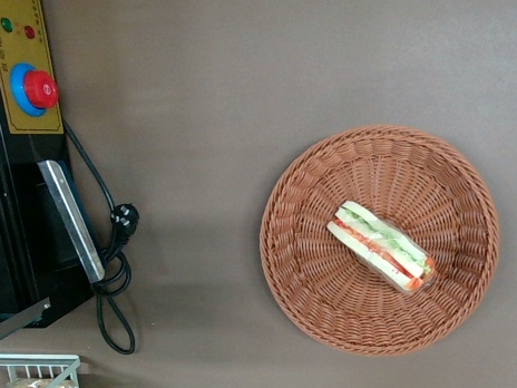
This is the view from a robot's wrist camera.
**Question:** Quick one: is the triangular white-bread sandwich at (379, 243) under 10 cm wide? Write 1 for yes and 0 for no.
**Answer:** 1

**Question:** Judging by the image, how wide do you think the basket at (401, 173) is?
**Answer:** 28.9 cm

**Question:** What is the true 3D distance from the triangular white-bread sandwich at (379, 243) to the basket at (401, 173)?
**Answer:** 11.0 cm

